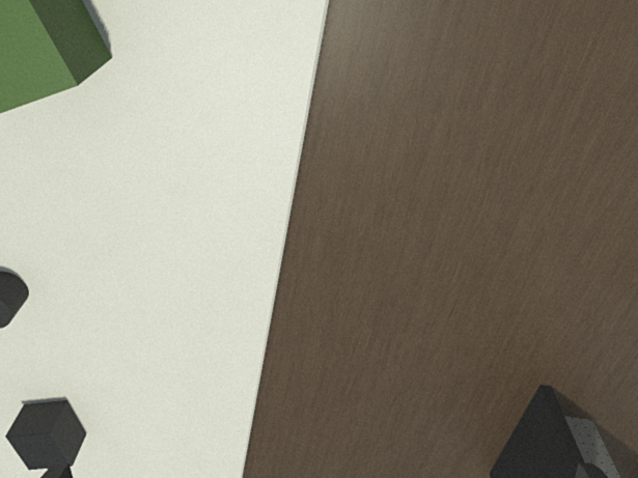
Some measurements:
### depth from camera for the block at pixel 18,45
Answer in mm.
287 mm

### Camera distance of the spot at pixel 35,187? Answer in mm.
394 mm

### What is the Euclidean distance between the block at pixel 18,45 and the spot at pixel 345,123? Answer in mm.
990 mm

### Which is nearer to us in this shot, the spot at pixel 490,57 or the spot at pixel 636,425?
The spot at pixel 490,57

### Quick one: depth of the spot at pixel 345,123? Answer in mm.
1241 mm

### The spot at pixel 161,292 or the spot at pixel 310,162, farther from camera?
The spot at pixel 310,162

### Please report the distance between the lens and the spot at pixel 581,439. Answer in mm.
1672 mm

